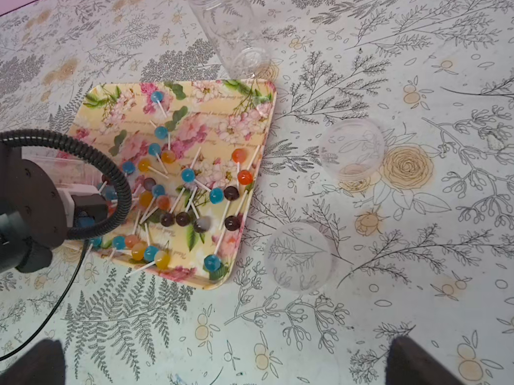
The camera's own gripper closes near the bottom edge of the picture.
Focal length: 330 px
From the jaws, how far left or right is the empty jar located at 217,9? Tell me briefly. 0.3 inches left or so.
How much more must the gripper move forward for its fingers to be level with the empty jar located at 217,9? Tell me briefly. Looks like 11.1 inches.
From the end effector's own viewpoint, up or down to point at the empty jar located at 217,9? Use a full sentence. Head up to aim at the empty jar located at 217,9.
